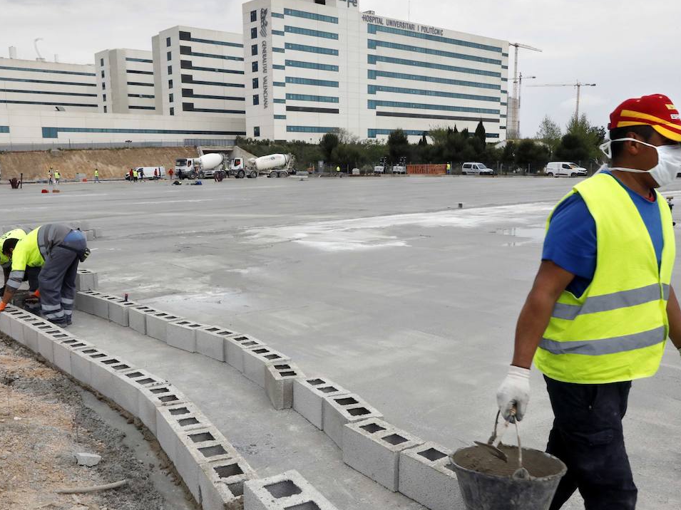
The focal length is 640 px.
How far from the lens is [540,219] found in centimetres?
1917

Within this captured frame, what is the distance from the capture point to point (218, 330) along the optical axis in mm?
6233

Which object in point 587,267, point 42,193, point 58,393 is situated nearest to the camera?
point 587,267

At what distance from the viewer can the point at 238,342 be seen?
5.85 meters

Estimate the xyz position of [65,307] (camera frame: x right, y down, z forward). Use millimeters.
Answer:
(-3258, 622, 7477)

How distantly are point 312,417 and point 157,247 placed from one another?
32.4 ft

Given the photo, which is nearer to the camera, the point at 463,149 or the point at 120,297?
the point at 120,297

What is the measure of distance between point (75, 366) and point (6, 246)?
2.77m

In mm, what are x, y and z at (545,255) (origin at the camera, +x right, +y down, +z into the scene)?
(769, 3, 2419)

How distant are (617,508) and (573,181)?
5157 centimetres

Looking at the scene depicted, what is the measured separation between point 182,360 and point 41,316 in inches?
98.9

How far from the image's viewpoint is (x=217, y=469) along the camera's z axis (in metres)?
3.51

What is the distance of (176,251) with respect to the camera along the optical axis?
12.9 metres

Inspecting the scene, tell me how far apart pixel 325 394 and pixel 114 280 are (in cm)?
644

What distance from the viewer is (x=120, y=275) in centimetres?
1038

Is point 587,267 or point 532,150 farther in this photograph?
point 532,150

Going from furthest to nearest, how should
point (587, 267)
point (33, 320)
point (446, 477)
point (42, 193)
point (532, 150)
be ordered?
point (532, 150), point (42, 193), point (33, 320), point (446, 477), point (587, 267)

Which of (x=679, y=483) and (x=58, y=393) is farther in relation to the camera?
(x=58, y=393)

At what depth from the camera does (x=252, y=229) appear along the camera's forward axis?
1670 centimetres

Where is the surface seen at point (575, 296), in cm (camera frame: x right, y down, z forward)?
(89, 16, 244)

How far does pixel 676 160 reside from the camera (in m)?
2.58

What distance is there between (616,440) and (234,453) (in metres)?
2.13

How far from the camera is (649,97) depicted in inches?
101
